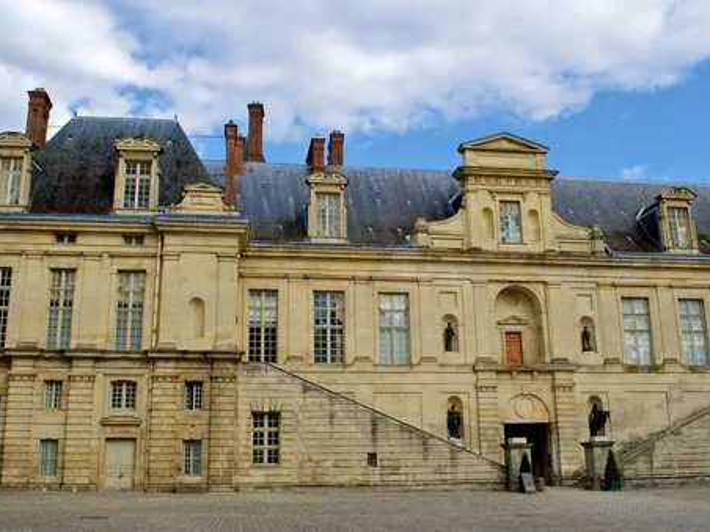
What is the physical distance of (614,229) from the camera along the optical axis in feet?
115

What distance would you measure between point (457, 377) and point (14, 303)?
15.9 m

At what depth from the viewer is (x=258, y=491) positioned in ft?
82.4

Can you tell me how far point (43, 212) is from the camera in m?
27.8

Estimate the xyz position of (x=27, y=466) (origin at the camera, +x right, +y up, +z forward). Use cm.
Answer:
(-1009, -619, 2473)

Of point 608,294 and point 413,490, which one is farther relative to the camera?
point 608,294

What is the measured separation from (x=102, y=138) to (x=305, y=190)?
8.40 metres

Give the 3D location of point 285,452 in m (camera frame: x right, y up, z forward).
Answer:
(-2.22, -5.94, 25.65)

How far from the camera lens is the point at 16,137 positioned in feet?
93.3

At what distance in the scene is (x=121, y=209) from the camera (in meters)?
27.9

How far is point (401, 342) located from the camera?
30.7 metres

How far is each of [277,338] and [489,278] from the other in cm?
858

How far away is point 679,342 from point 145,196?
70.3 feet

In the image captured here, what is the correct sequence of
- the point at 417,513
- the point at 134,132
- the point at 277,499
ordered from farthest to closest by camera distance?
the point at 134,132 > the point at 277,499 > the point at 417,513

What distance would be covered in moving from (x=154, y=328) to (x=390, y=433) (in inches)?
332

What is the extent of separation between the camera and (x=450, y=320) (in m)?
31.1

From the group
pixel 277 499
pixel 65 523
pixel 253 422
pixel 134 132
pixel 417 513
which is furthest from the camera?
pixel 134 132

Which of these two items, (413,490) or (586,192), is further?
(586,192)

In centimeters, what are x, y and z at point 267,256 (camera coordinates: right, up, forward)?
(-327, 35, 3026)

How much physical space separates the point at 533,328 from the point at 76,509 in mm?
19711

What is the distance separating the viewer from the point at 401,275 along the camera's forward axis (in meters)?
31.1

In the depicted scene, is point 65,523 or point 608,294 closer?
point 65,523

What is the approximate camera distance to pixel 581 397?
3097cm
